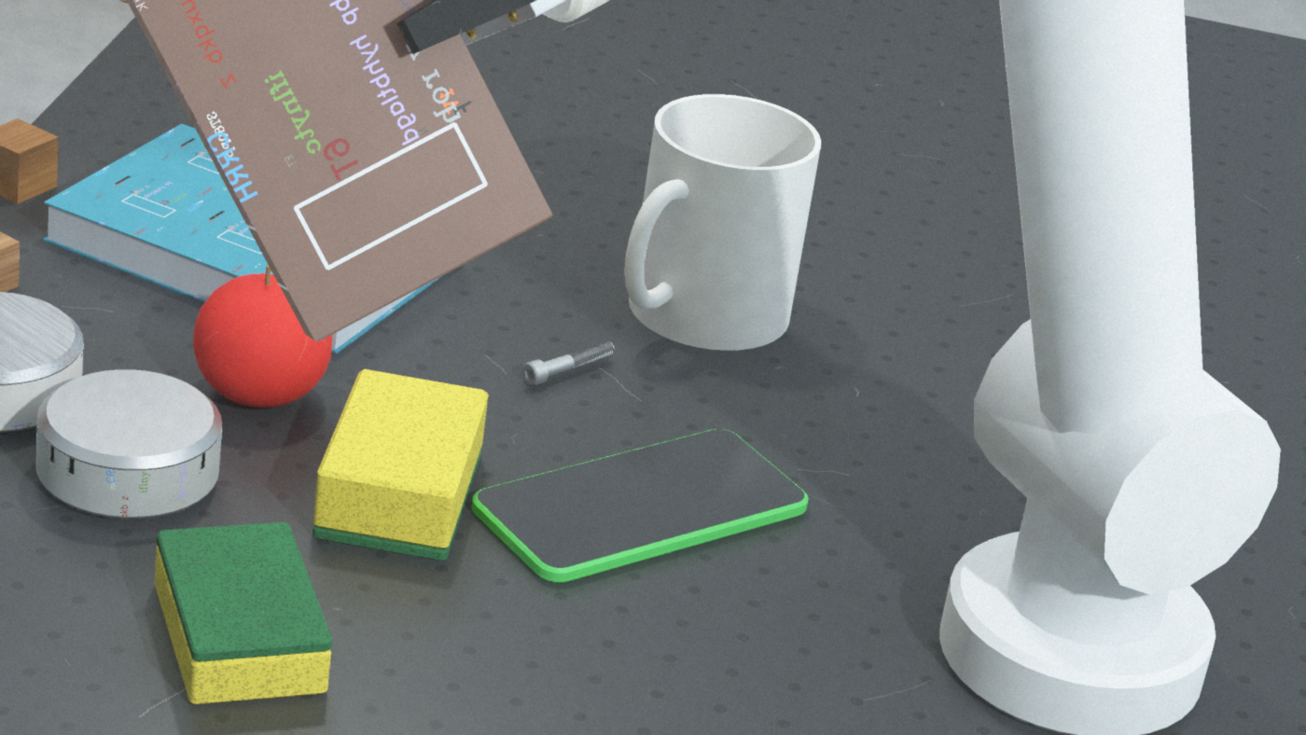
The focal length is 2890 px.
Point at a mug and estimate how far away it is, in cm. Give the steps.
Location: (722, 221)
Opposite edges: (697, 346), (741, 97)
Span in pixels = √((741 - 697)² + (346 - 97)²) = 253 px
Real span ≈ 13.9 cm
Depth = focal length · real span / span in pixels = 2890 · 13.9 / 253 = 158.8 cm
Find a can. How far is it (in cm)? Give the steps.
Location: (128, 445)
Opposite edges: (37, 442), (220, 447)
Span in pixels = √((220 - 37)² + (447 - 442)²) = 183 px
Real span ≈ 8.4 cm
Depth = focal length · real span / span in pixels = 2890 · 8.4 / 183 = 132.7 cm
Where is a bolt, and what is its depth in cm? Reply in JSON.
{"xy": [564, 363], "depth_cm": 149.4}
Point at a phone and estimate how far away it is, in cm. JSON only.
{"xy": [637, 505], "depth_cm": 138.8}
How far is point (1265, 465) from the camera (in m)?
1.25
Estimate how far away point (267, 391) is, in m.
1.41
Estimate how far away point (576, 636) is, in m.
1.30
